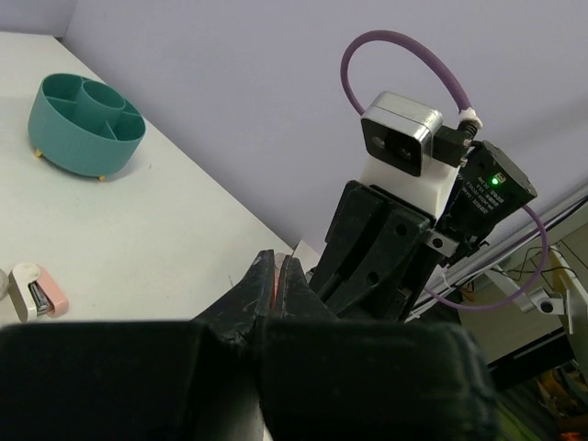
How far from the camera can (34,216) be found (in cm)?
46.1

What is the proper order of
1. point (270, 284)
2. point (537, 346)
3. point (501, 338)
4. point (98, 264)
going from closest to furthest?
point (270, 284), point (98, 264), point (537, 346), point (501, 338)

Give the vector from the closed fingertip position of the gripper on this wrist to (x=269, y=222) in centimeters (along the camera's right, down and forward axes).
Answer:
(-5.2, -1.9, 71.1)

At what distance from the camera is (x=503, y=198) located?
0.253 metres

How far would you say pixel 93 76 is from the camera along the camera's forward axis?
0.757 m

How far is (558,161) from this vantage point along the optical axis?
658 mm

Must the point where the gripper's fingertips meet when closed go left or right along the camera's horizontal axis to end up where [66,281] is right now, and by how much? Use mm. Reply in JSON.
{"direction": "left", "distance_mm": 270}

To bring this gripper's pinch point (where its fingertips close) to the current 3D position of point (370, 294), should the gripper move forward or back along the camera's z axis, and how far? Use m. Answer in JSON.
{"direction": "forward", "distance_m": 0.081}

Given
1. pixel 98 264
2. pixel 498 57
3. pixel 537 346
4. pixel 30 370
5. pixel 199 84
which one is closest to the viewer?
pixel 30 370

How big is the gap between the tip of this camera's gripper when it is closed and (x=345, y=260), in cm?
8.3

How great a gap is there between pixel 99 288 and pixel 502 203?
0.454 m

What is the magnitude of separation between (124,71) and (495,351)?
11.341ft

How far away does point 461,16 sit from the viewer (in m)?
0.609

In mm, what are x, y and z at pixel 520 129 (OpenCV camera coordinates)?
(414, -173, 652)

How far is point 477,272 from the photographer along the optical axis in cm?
74.8

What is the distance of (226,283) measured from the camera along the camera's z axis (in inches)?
24.14

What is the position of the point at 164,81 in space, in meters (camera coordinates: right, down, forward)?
(-0.282, -0.311, 0.782)

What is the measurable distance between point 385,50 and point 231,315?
0.691 metres

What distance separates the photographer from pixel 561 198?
2.215 ft

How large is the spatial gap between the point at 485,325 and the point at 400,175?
12.142 ft

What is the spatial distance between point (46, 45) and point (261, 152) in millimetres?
481

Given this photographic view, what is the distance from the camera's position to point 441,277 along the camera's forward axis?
0.802 metres

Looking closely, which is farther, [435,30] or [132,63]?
[132,63]

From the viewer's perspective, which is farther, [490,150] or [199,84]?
[199,84]

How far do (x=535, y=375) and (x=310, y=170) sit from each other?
3186 millimetres

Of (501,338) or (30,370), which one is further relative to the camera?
(501,338)

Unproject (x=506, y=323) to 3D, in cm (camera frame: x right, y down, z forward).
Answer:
(189.7, 89.1, 318.7)
